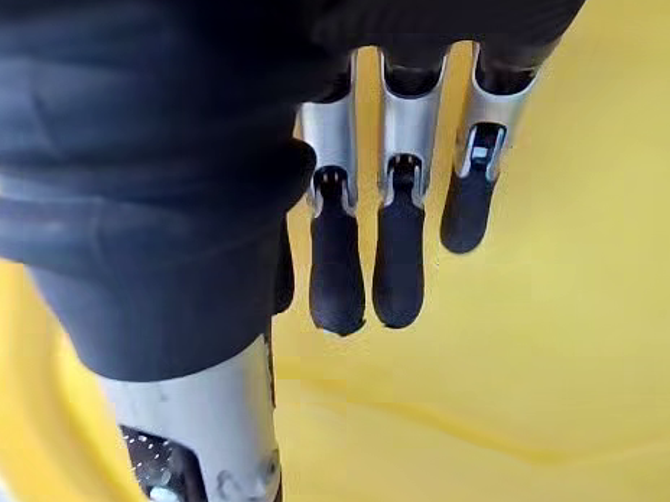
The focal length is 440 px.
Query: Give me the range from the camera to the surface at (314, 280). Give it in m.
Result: 0.126 m.
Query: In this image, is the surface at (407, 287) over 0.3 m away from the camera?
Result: No.
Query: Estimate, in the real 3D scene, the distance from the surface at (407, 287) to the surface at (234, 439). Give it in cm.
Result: 7.6 cm.
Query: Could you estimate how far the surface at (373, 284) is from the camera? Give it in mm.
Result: 137 mm.
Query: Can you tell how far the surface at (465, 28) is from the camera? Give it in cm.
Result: 7.4 cm.
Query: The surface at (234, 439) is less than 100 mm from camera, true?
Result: Yes.
